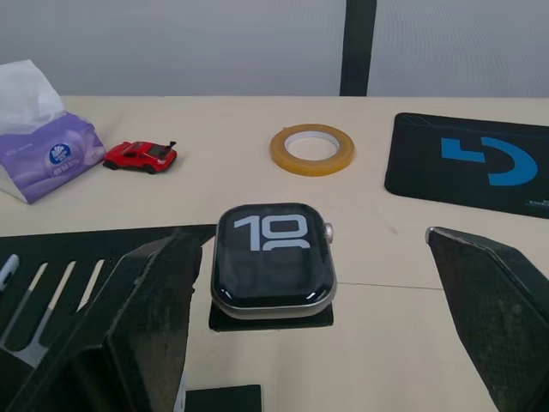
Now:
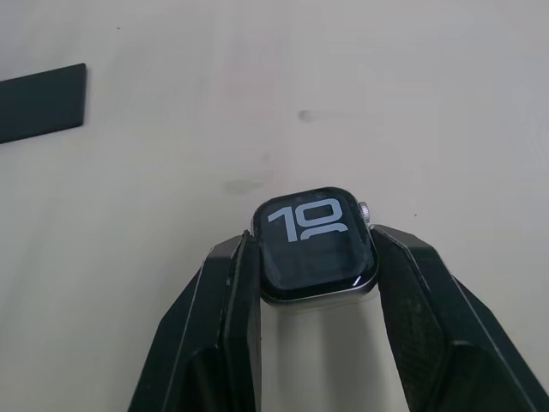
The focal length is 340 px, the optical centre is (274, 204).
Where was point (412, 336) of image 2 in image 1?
on the gripper
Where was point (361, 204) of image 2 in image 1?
on the gripper
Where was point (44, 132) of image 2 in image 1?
out of view
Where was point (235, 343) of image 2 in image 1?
on the gripper
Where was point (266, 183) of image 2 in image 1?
out of view
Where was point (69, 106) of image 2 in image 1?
out of view
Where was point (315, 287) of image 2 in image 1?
on the gripper
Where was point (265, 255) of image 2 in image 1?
on the gripper
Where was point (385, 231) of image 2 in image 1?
on the gripper
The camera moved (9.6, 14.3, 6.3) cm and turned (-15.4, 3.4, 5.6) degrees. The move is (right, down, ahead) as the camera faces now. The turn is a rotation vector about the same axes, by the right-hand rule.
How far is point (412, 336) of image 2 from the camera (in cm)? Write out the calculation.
Same point in image 1: it moves with the camera, so can't triangulate
Depth: about 6.9 cm
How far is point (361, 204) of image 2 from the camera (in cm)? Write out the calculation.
Same point in image 1: it moves with the camera, so can't triangulate
Depth: about 10.4 cm
